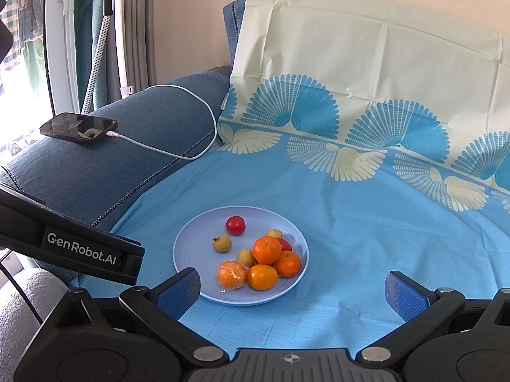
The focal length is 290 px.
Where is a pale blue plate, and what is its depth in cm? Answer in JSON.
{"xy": [193, 254], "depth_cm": 39.8}
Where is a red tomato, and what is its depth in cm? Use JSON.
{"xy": [235, 225], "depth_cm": 44.1}
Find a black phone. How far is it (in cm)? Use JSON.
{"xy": [78, 128], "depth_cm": 36.5}
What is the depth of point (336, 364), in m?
0.06
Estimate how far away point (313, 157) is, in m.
0.67
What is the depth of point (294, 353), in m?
0.06
